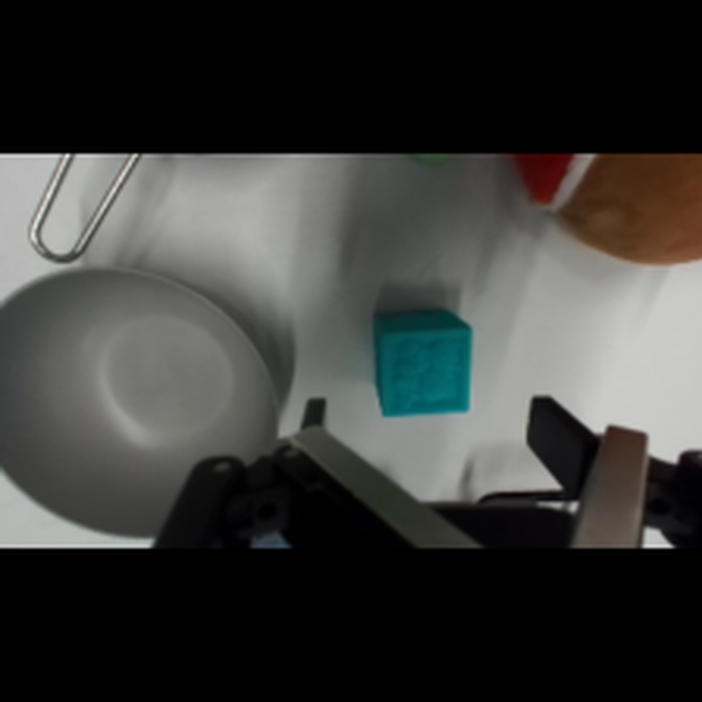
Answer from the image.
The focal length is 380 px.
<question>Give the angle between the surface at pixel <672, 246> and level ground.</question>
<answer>57°</answer>
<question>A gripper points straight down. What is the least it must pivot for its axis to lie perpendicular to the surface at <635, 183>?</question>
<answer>53°</answer>
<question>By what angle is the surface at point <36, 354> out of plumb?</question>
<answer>24°</answer>
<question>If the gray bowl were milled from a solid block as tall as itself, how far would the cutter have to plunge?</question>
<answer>5 cm</answer>
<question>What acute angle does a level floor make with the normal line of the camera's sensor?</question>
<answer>74°</answer>
